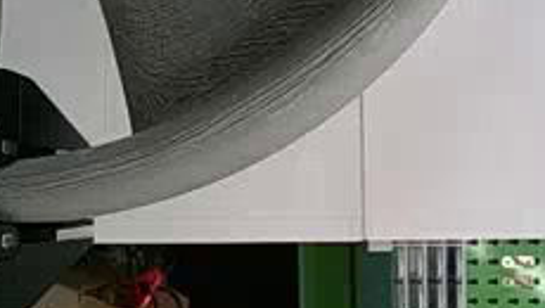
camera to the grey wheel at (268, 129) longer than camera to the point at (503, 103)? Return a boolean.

false

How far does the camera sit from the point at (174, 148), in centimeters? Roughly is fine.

Roughly 11 centimeters.

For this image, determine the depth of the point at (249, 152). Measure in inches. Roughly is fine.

Around 4 inches.

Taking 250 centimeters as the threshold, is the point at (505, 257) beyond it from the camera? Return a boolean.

false

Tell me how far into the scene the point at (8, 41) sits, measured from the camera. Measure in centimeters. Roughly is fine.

Roughly 46 centimeters.

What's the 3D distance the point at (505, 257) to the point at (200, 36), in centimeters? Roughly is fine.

It's about 126 centimeters.

